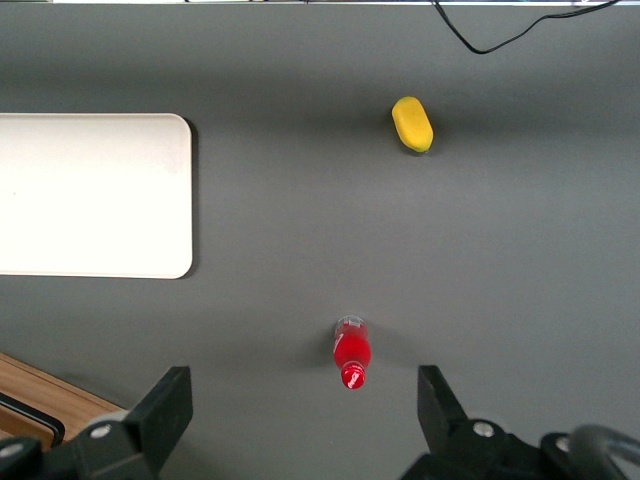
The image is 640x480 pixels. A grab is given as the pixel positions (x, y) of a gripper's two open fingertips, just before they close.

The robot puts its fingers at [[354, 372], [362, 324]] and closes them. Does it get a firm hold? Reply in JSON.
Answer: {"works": false, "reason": "finger_hits_object"}

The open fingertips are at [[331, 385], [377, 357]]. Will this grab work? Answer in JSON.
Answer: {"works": true}

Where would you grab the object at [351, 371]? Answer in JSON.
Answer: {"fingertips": [[333, 370], [372, 367]]}

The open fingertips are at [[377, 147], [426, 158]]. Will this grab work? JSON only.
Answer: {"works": false, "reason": "slips"}

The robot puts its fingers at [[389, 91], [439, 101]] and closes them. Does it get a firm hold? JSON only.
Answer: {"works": false, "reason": "slips"}

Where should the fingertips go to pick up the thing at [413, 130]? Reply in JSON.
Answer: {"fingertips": [[387, 135], [431, 117]]}

